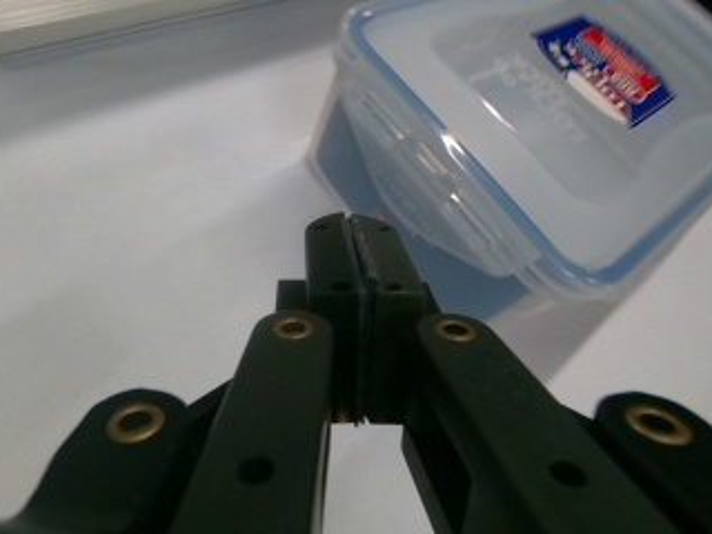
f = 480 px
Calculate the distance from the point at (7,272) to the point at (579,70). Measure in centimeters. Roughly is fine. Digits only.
21
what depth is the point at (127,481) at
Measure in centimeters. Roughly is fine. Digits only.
5
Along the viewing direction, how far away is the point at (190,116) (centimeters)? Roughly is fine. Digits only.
20
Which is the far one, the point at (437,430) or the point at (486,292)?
point at (486,292)
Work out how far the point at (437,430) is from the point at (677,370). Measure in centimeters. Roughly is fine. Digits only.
20
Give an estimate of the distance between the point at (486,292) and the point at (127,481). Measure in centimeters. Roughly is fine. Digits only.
13
